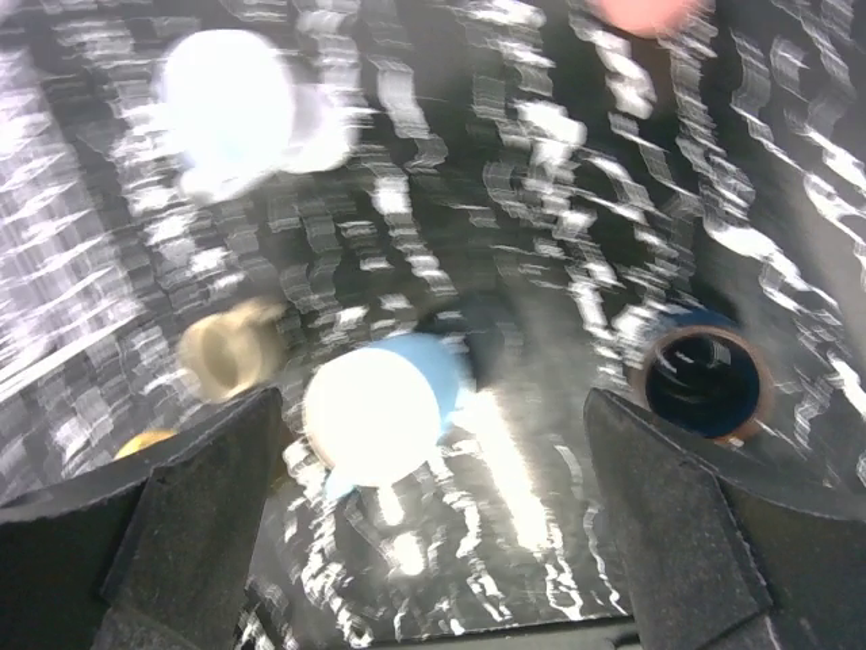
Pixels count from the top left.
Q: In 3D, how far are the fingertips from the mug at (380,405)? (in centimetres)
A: The Euclidean distance from the gripper fingertips to the mug at (380,405) is 17.6 centimetres.
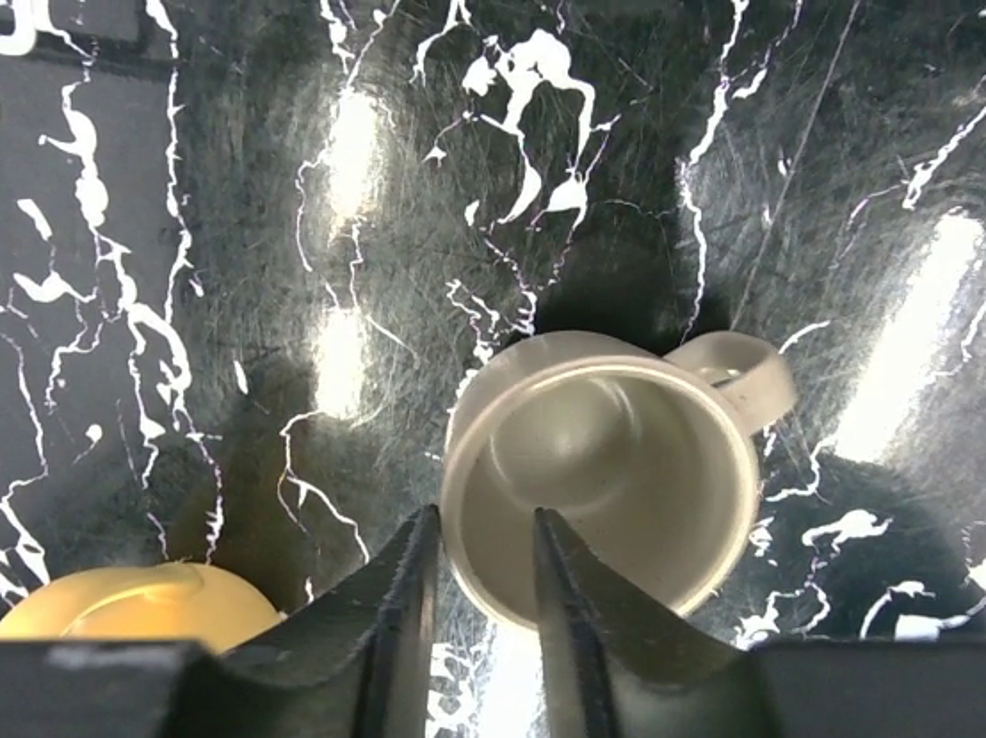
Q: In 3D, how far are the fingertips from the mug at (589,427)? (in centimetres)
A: The Euclidean distance from the gripper fingertips to the mug at (589,427) is 5.3 centimetres.
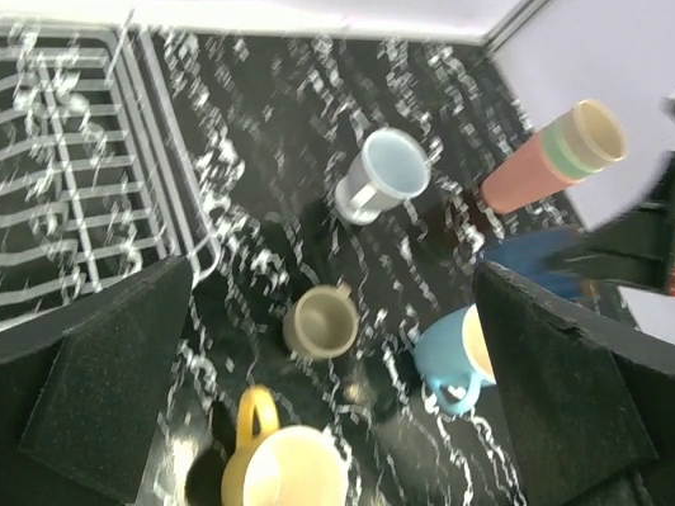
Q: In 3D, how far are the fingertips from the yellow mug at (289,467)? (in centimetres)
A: The Euclidean distance from the gripper fingertips to the yellow mug at (289,467) is 30.2 centimetres.
